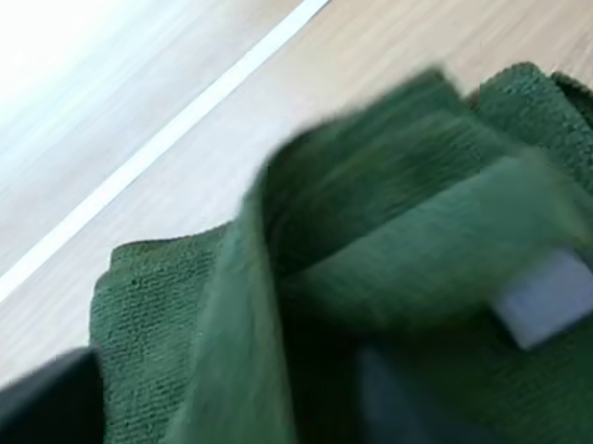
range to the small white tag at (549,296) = 0.13 meters
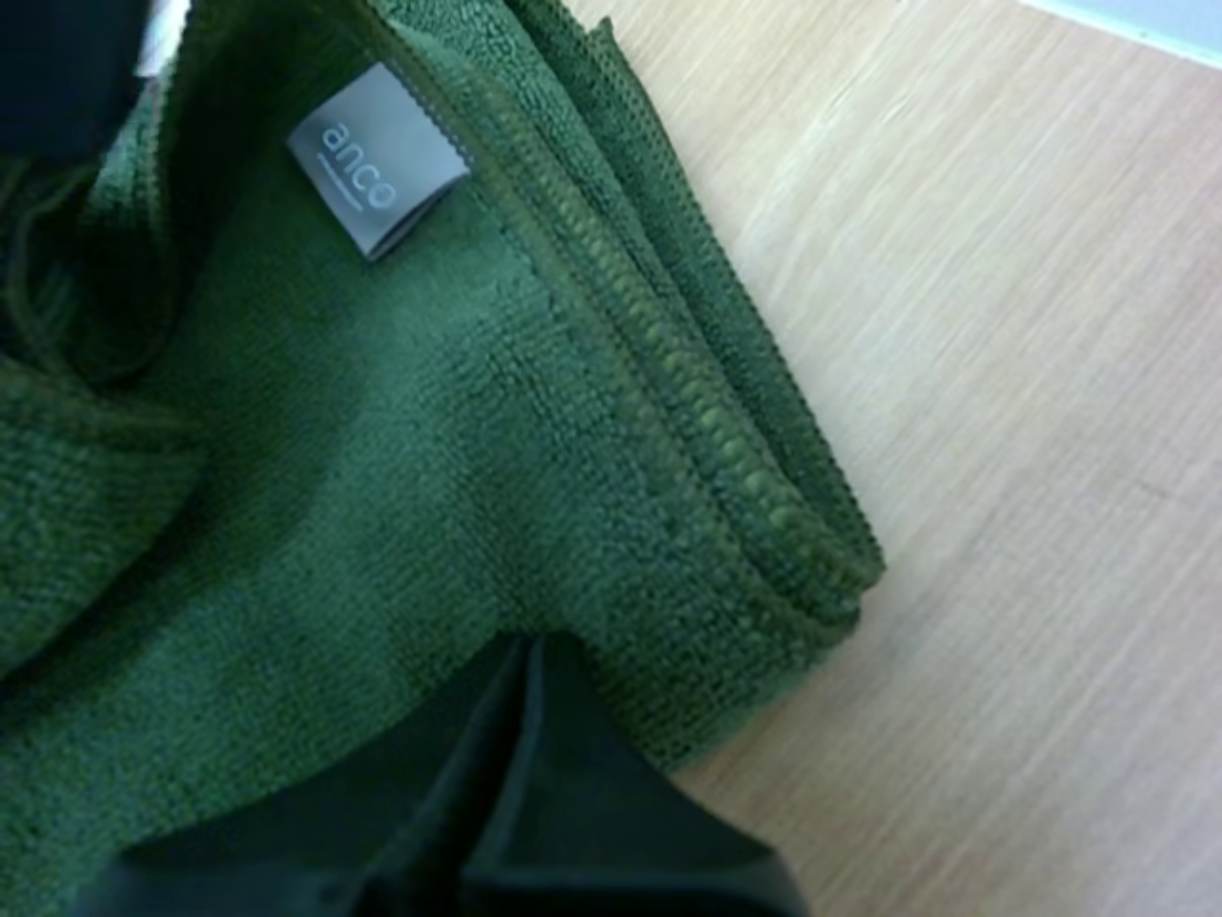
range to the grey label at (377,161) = 0.13 meters
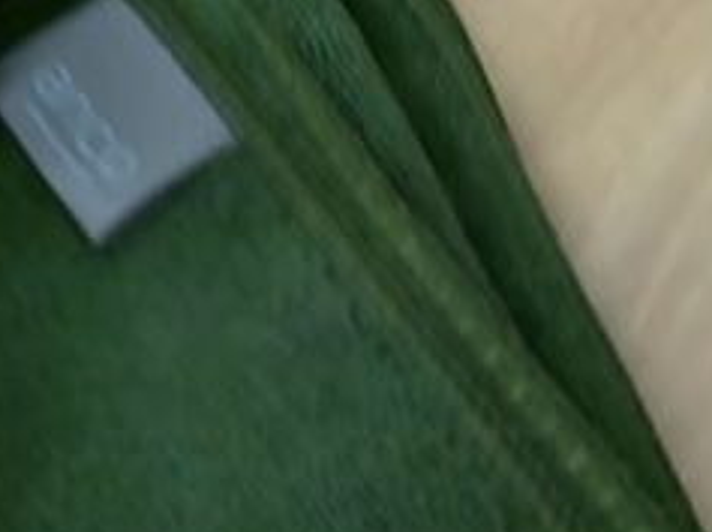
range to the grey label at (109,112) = 0.16 meters
